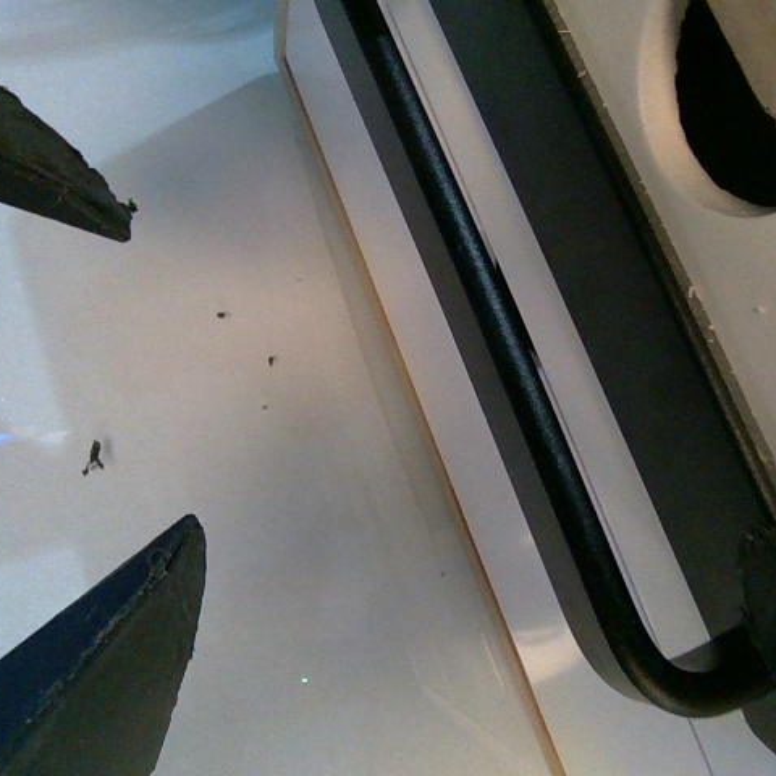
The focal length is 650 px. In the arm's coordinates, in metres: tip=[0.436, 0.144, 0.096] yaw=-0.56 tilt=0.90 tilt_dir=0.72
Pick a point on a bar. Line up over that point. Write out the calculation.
Bar: at (513, 358)
Spot straight below the gripper: (285, 579)
Error right in the picture ≈ 0.006 m
Error up in the picture ≈ 0.028 m
Picture right, in the arm's axes = (cos(yaw), sin(yaw)) = (cos(-0.56), sin(-0.56)) = (0.847, -0.531)
Picture up, in the arm's axes = (-sin(yaw), cos(yaw)) = (0.531, 0.847)
Move = error right × picture right + error up × picture up = 0.006 × (0.847, -0.531) + 0.028 × (0.531, 0.847) = (0.020, 0.021) m
Goal = tip + move = (0.436, 0.144) + (0.020, 0.021) = (0.456, 0.165) m
Length of the move = √(0.020² + 0.021²) = 0.029 m
Lined up before moving (within 0.02 m)? 0.029 ≥ 0.02, so no
